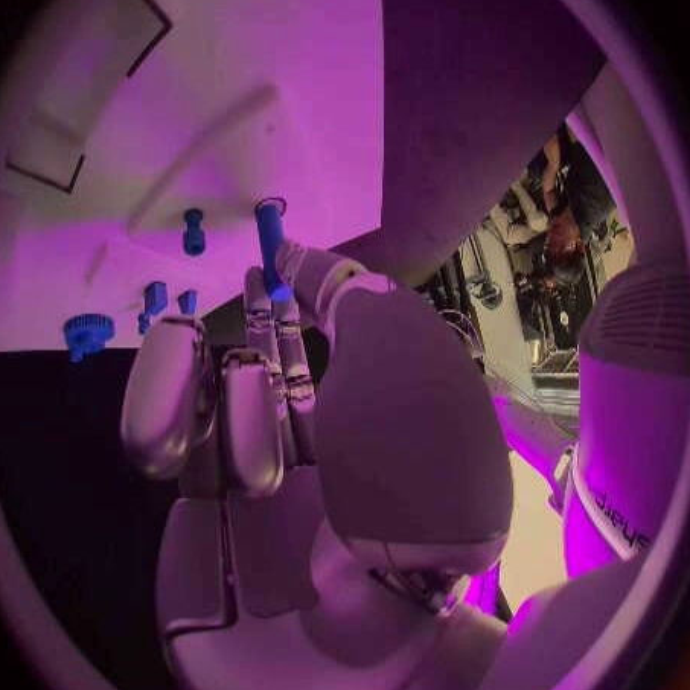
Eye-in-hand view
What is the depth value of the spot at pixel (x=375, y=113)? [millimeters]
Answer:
It's about 86 millimeters away.
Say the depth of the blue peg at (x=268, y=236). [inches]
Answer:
I'd estimate 4.4 inches.
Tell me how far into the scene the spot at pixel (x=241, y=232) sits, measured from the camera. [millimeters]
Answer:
Roughly 131 millimeters.
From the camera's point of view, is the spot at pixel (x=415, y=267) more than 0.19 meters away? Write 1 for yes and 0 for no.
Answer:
1
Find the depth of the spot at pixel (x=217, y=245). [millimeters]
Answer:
Approximately 131 millimeters.
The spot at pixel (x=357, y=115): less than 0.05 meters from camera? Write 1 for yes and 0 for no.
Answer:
0
